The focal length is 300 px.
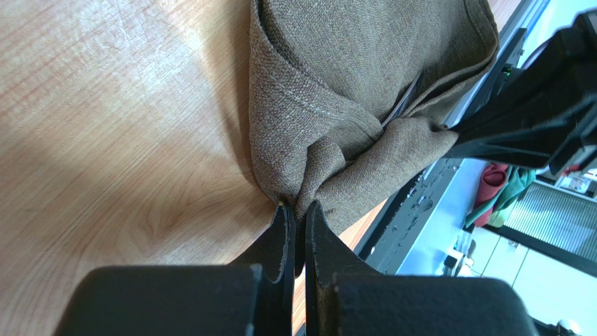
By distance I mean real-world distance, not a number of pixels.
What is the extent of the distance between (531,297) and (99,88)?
13.673 ft

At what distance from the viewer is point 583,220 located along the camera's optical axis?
131.39 inches

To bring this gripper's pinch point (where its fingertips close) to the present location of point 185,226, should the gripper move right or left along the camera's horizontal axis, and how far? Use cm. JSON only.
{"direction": "left", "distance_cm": 4.5}

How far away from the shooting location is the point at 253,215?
14.6 cm

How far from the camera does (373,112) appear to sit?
0.179 metres

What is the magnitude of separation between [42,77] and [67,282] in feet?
0.200

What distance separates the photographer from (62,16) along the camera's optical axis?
0.225 ft

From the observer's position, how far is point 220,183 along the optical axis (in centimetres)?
12.3

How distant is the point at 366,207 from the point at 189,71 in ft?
0.386

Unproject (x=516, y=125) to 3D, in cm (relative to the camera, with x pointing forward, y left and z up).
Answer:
(20.8, -14.8, 3.1)

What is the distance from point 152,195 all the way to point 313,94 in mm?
70

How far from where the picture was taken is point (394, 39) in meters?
0.166

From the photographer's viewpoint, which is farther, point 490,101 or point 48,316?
point 490,101

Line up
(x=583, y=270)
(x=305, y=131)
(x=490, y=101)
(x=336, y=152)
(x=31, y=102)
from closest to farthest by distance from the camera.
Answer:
(x=31, y=102) < (x=305, y=131) < (x=336, y=152) < (x=490, y=101) < (x=583, y=270)

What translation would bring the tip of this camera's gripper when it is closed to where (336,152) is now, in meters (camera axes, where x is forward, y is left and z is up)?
(0.001, -0.018, 0.028)

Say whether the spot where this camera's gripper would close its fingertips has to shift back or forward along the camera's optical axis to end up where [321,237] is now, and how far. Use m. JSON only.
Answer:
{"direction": "back", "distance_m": 0.052}

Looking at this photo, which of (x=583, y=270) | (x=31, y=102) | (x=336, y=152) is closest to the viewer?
(x=31, y=102)

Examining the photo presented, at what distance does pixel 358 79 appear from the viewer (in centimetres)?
15.7

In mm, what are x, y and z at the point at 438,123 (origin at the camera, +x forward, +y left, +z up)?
(224, -101, 35)

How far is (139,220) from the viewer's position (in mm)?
102

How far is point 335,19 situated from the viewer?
0.129 metres

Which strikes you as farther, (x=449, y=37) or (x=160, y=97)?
(x=449, y=37)

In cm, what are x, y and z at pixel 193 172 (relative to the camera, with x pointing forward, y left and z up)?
(11.1, 4.0, -0.1)

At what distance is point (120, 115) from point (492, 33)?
245mm

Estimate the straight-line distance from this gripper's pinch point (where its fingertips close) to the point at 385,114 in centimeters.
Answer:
8.7

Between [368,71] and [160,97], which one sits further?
[368,71]

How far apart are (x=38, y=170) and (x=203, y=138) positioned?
0.047 metres
